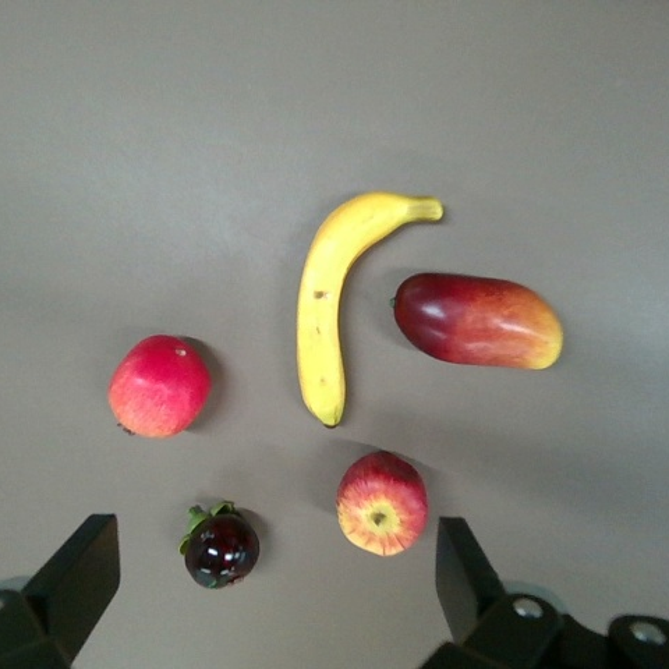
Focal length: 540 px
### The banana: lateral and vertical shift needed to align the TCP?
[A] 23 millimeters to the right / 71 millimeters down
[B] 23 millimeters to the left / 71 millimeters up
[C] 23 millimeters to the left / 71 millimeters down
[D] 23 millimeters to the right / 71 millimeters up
D

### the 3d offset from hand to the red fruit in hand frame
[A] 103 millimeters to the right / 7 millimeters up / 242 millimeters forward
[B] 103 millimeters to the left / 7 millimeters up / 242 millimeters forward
B

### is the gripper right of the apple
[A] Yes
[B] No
B

